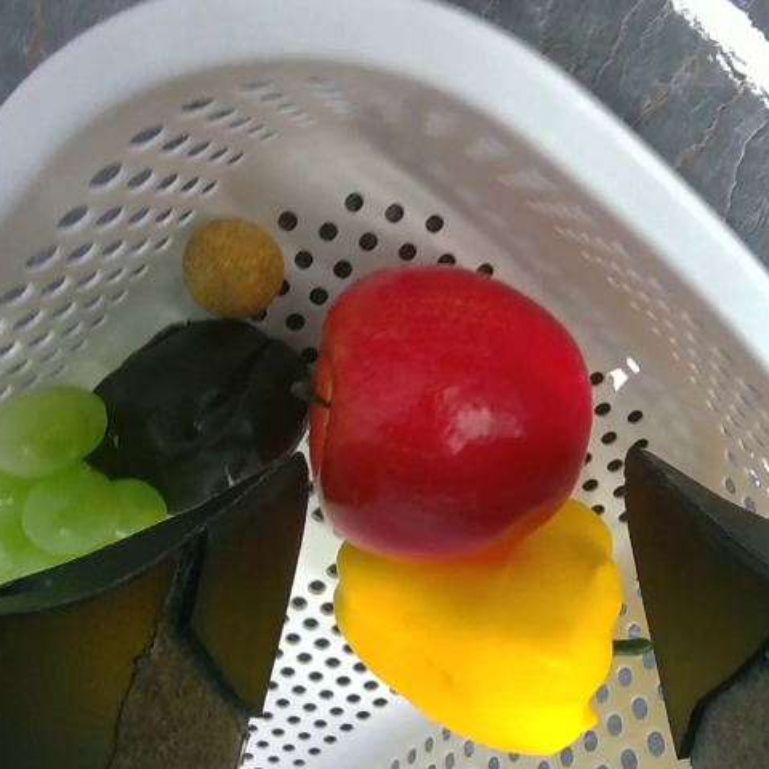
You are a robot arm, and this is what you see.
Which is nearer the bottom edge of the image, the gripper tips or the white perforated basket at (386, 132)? The gripper tips.
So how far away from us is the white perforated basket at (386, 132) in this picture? 17.0 centimeters.
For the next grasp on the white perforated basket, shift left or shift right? Left.
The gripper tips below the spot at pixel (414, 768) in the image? No.
